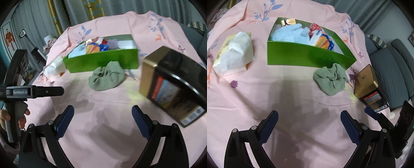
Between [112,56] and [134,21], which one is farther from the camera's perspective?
[134,21]

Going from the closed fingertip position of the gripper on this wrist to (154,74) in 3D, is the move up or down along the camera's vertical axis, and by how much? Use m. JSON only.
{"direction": "up", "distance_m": 0.052}

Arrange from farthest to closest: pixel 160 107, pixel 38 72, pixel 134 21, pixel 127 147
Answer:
pixel 38 72 > pixel 134 21 > pixel 160 107 > pixel 127 147

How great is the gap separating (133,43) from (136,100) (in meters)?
0.22

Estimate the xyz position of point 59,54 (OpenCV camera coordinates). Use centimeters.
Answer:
(-40.3, -27.1, 59.4)

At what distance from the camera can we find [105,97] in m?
0.19

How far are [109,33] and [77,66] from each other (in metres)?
0.38

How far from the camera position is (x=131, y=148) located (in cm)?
9.8

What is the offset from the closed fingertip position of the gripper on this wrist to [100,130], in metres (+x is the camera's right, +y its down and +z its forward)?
(-0.008, 0.053, 0.008)

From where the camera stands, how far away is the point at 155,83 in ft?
0.37

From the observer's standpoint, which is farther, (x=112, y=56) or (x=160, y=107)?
(x=112, y=56)

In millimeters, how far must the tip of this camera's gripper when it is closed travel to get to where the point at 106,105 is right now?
47

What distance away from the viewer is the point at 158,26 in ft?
1.05

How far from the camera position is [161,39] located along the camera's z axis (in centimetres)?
33.2

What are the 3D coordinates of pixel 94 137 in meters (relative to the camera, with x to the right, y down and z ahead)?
(-0.018, 0.102, 0.127)

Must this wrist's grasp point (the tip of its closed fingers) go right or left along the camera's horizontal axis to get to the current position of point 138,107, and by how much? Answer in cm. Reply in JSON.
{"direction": "right", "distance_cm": 4.5}

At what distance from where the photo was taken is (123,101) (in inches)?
6.77

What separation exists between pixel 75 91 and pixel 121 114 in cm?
15.1

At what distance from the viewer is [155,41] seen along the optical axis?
35.0cm

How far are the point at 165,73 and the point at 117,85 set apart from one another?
132 mm

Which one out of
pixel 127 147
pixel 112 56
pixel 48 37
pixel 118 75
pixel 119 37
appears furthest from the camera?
pixel 48 37

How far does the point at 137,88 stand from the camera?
0.19 metres

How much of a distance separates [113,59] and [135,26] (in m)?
0.41

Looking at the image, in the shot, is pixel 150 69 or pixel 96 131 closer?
pixel 150 69

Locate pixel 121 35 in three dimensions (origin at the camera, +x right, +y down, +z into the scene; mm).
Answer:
(84, -238, 330)

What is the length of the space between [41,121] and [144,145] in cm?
27.4

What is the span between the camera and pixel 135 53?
19.9cm
